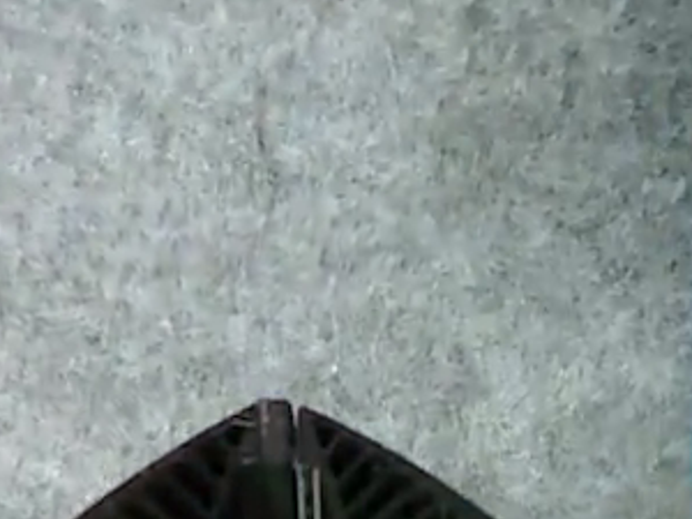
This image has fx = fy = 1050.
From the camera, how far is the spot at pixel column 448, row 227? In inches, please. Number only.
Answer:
7.3
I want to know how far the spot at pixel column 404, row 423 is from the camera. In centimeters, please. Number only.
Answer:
19.4
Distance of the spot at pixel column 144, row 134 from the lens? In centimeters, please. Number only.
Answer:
18.3
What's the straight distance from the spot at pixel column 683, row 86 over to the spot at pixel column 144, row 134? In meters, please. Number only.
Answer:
0.094
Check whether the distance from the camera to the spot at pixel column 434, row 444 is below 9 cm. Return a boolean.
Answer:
false
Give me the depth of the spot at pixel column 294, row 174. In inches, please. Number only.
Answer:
7.3
